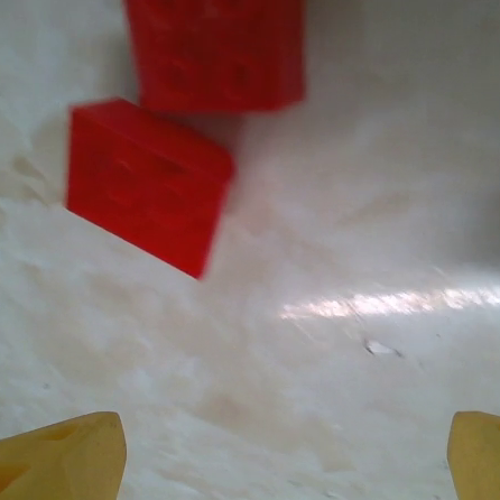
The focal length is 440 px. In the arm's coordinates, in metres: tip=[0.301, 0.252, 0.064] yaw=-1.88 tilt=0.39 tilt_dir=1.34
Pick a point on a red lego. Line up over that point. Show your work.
Red lego: at (150, 181)
Spot straight below the gripper: (351, 305)
Error right in the picture: about -0.051 m
Error up in the picture: about 0.040 m
Picture right, in the arm's axes = (cos(yaw), sin(yaw)) = (cos(-1.88), sin(-1.88)) = (-0.304, -0.953)
Picture up, in the arm's axes = (-sin(yaw), cos(yaw)) = (0.953, -0.304)
Move = error right * picture right + error up * picture up = -0.051 * (-0.304, -0.953) + 0.040 * (0.953, -0.304) = (0.054, 0.036) m
Goal = tip + move = (0.301, 0.252) + (0.054, 0.036) = (0.355, 0.288) m
Length of the move = sqrt(0.054^2 + 0.036^2) = 0.065 m
Lined up before moving (within 0.02 m)? 0.065 >= 0.02, so no
